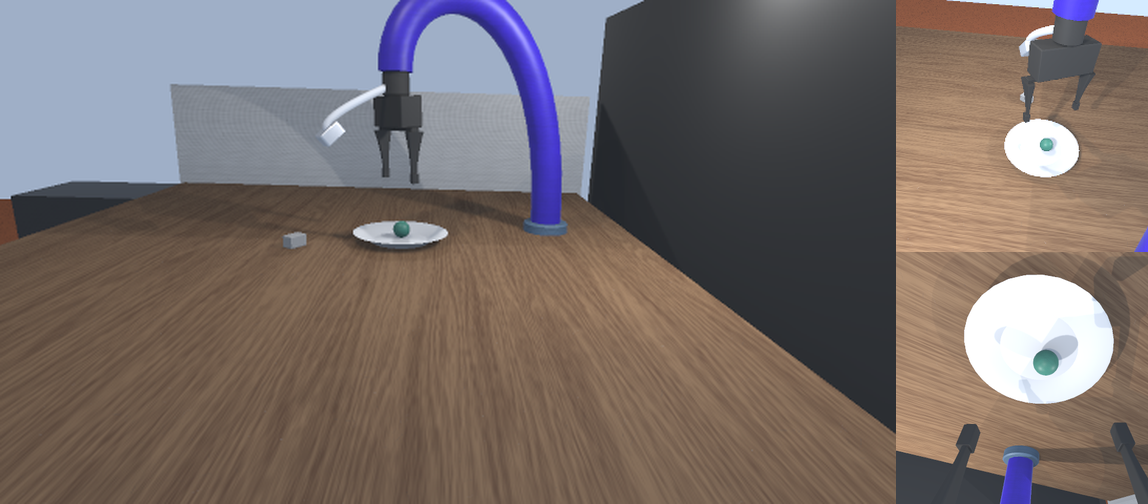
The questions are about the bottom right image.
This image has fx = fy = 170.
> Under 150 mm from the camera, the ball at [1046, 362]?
No
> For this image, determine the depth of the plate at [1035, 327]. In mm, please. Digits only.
194
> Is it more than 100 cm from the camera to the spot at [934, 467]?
No
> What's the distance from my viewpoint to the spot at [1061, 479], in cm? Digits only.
52.8
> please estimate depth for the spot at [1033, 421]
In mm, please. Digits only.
329
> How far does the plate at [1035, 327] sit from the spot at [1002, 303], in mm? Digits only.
45
